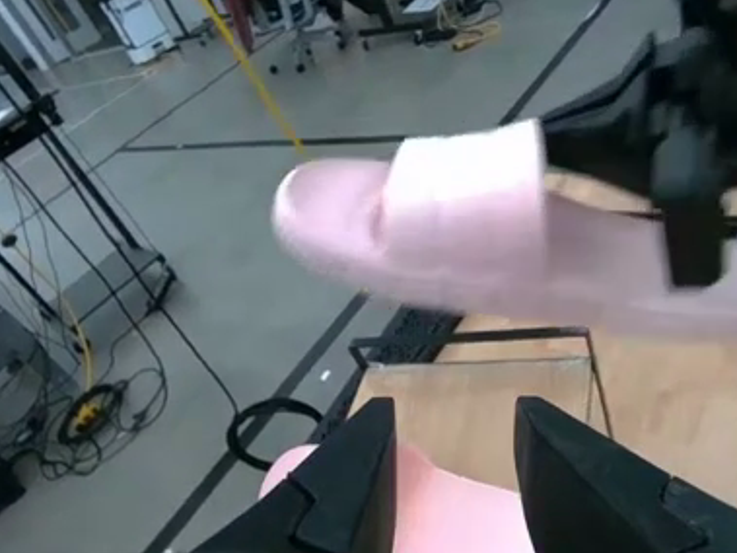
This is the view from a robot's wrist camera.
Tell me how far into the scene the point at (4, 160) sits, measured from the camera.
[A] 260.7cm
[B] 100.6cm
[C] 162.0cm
[A] 260.7cm
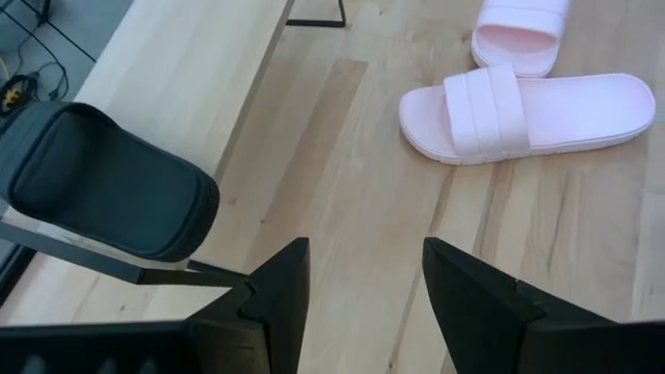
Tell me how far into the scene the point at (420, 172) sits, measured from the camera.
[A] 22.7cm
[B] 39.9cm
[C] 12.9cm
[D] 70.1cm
[B] 39.9cm
